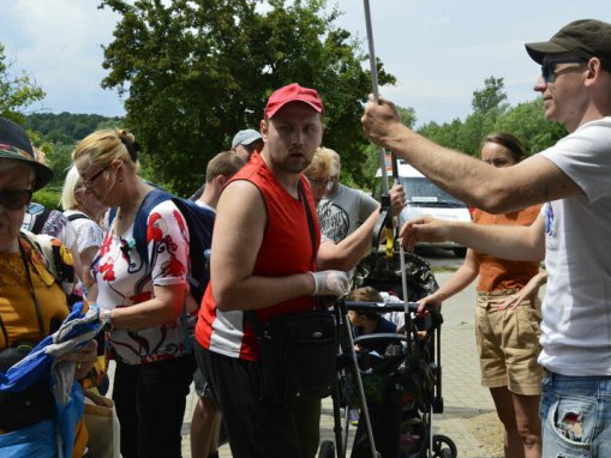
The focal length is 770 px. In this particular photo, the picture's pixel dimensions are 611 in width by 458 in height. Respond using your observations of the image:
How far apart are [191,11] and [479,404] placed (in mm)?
19954

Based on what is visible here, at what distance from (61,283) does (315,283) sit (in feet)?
3.05

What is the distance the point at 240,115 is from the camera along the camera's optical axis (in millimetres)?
24225

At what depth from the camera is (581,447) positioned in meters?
2.34

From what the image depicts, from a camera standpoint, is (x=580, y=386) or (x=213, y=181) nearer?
(x=580, y=386)

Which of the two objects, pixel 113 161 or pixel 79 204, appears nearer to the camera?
pixel 113 161

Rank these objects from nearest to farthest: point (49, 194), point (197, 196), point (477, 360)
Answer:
point (197, 196), point (477, 360), point (49, 194)

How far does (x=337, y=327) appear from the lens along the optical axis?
11.3 feet

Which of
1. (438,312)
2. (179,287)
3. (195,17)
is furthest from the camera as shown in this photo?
(195,17)

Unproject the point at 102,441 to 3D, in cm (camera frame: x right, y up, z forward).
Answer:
(-74, -78, 284)

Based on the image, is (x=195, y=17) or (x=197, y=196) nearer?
(x=197, y=196)

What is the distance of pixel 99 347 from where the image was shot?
2853 mm

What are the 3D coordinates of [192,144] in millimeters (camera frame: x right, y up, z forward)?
(-3581, 2687, 24518)

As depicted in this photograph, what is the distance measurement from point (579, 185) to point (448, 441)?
3218 mm

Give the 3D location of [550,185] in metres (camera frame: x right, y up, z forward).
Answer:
(0.71, 0.13, 2.25)

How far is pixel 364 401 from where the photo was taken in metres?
3.95

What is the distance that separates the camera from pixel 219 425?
485cm

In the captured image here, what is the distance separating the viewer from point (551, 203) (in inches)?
98.8

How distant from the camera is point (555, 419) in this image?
243 cm

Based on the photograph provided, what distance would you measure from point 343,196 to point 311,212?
9.11 feet

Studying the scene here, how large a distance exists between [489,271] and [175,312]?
2043 mm

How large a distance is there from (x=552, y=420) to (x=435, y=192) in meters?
17.9

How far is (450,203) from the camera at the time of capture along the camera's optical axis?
771 inches
